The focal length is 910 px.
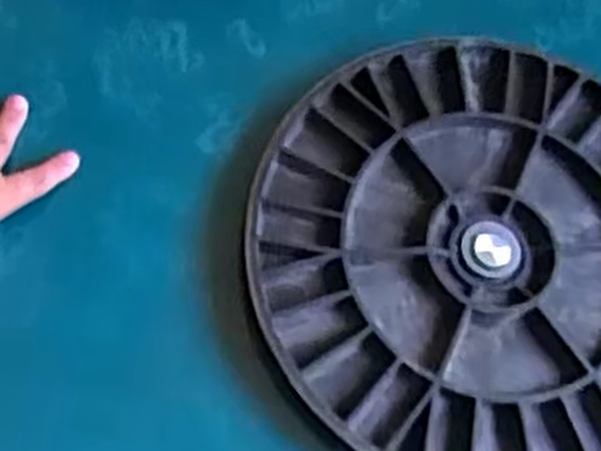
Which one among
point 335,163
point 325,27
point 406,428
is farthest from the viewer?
point 325,27

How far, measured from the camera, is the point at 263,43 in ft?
2.41

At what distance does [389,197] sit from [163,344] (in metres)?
0.20

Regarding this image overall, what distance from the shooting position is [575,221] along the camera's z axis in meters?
0.69

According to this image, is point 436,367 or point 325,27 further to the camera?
point 325,27

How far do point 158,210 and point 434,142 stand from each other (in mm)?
213

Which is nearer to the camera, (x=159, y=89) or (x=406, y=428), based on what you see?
(x=406, y=428)

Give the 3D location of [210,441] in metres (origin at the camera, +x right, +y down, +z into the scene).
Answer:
(-0.064, 0.153, 0.637)

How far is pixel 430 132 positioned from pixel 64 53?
0.937 feet

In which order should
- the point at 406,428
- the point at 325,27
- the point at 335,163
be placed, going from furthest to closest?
the point at 325,27, the point at 335,163, the point at 406,428

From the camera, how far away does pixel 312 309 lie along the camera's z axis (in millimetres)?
632

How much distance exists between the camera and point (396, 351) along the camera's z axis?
628 mm

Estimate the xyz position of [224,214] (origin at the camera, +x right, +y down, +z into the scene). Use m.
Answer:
(-0.056, -0.008, 0.659)

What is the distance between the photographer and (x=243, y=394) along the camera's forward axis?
64.3cm

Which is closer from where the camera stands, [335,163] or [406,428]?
[406,428]

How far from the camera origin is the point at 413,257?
65.6 cm

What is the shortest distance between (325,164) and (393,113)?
0.258ft

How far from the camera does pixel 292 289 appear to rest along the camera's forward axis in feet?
2.08

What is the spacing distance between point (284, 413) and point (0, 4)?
1.290ft

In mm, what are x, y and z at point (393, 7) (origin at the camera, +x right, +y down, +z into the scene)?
(75, -177, 753)

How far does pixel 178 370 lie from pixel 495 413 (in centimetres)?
21.8

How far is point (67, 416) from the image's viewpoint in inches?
25.43

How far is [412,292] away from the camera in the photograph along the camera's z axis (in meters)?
0.65
